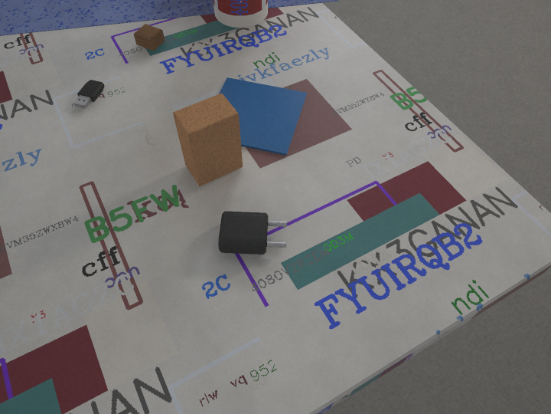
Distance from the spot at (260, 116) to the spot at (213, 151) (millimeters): 90
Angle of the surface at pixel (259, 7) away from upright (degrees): 1
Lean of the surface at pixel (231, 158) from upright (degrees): 0
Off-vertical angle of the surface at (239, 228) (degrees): 90
